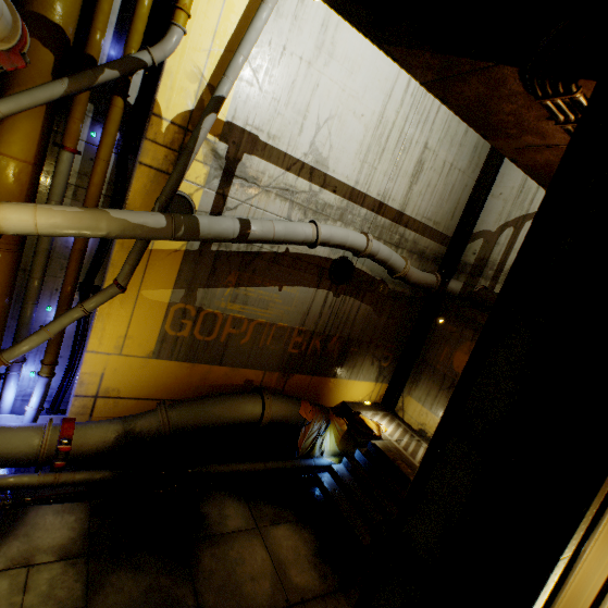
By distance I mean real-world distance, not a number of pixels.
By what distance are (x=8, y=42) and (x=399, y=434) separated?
38.3 ft

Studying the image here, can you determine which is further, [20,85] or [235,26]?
[235,26]

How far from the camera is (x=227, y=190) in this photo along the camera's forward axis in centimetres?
754

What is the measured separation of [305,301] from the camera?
9.54 metres

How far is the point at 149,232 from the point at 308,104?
465cm

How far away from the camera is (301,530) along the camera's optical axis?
7537 mm

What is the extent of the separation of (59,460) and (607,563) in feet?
29.6

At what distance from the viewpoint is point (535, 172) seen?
19.8 ft

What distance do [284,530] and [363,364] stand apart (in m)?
5.49

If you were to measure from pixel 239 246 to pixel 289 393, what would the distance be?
4.73 m

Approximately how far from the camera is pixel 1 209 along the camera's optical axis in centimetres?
495

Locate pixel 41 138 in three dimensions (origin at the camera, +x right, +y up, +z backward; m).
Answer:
(-4.40, 2.78, -5.67)

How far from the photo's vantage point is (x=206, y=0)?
20.3 ft

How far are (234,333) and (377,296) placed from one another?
461 cm

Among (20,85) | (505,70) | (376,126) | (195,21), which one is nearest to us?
(505,70)

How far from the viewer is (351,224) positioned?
9427 mm

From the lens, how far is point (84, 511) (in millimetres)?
6151

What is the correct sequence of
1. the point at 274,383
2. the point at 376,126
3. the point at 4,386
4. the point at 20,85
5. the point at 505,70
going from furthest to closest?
the point at 274,383
the point at 376,126
the point at 4,386
the point at 20,85
the point at 505,70

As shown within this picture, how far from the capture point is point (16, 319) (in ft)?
22.5

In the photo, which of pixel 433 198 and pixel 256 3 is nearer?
pixel 256 3

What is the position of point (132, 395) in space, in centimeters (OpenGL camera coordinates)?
(-398, -211, -809)

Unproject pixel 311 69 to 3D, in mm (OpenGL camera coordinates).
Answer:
(171, 5193, -7505)
